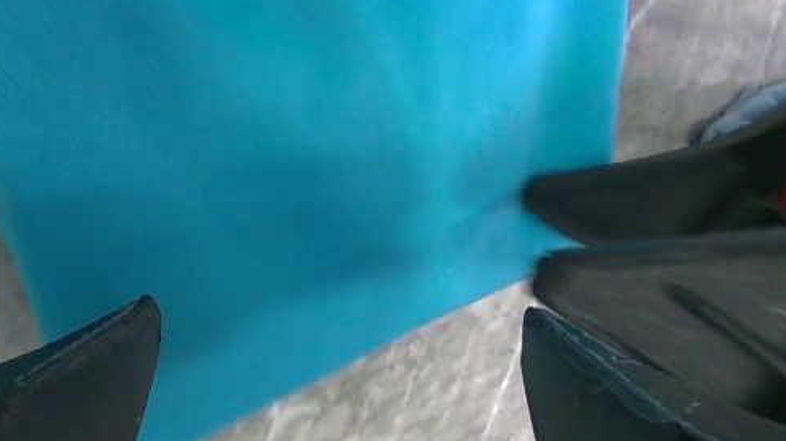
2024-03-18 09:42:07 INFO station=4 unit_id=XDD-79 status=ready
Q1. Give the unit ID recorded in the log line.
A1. XDD-79

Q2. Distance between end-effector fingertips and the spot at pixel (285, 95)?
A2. About 2.9 inches.

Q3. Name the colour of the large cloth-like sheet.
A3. Turquoise blue

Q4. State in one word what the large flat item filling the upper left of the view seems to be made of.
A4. Fabric

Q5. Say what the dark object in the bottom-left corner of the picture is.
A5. A gripper finger

